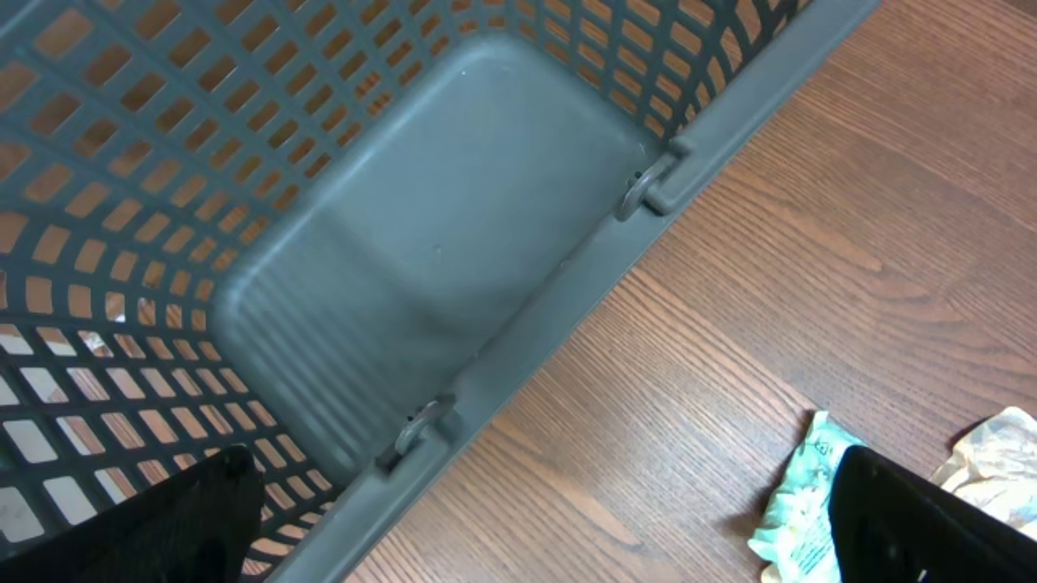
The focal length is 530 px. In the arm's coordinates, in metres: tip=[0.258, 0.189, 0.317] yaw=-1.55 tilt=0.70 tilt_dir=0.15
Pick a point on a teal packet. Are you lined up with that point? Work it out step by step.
Teal packet: at (789, 541)
Spot straight below the gripper: (562, 435)
Offset right in the image ≈ 0.150 m
Offset up in the image ≈ -0.066 m
Image right, in the arm's axes = (cos(yaw), sin(yaw)) = (cos(-1.55), sin(-1.55)) = (0.021, -1.000)
Image up, in the arm's axes = (-sin(yaw), cos(yaw)) = (1.000, 0.021)
Move = offset right × image right + offset up × image up = 0.150 × (0.021, -1.000) + (-0.066) × (1.000, 0.021) = (-0.063, -0.151) m
Target = tip + move = (0.258, 0.189) + (-0.063, -0.151) = (0.195, 0.038) m
Distance to move = √((-0.063)² + (-0.151)²) = 0.164 m
Lined up (within 0.02 m)? 0.164 ≥ 0.02, so no
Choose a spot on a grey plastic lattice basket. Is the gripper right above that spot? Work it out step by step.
Grey plastic lattice basket: at (341, 191)
Spot straight below the gripper: (562, 435)
Offset right in the image ≈ -0.186 m
Offset up in the image ≈ 0.199 m
Image right, in the arm's axes = (cos(yaw), sin(yaw)) = (cos(-1.55), sin(-1.55)) = (0.021, -1.000)
Image up, in the arm's axes = (-sin(yaw), cos(yaw)) = (1.000, 0.021)
Move = offset right × image right + offset up × image up = -0.186 × (0.021, -1.000) + 0.199 × (1.000, 0.021) = (0.195, 0.190) m
Target = tip + move = (0.258, 0.189) + (0.195, 0.190) = (0.453, 0.379) m
Distance to move = √(0.195² + 0.190²) = 0.272 m
Lined up (within 0.02 m)? 0.272 ≥ 0.02, so no
